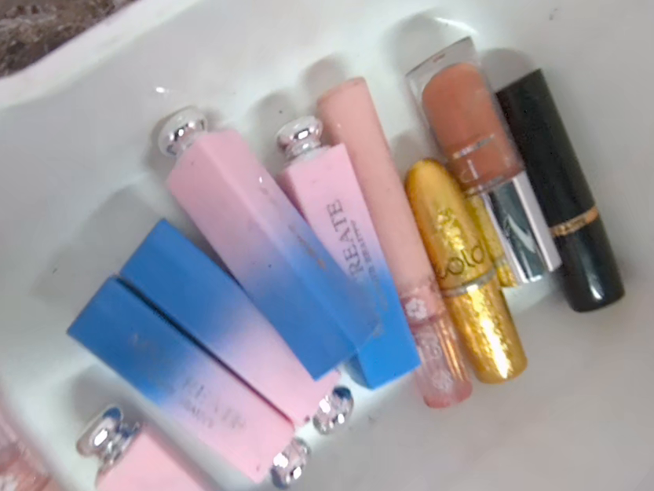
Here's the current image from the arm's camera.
Of the two, point [556, 151] and point [42, 270], which is closest to the camera?
Answer: Point [42, 270].
Quick check: how far is the box floor seen at [604, 429] from point [425, 188]? Report lengths in cm.
Answer: 9.0 centimetres.
Camera distance of the box floor seen at [604, 429]? Report lengths in cm.
Answer: 16.9 centimetres.
Need the closer of point [425, 188] and point [36, 285] to the camera.
Answer: Point [36, 285].
Determine the additional camera distance of point [527, 42] over point [235, 374]. Report lengths in cm.
Answer: 3.2 centimetres.
Is point [99, 171] nearer than 9 centimetres to the camera or not? Return a boolean.
Answer: False
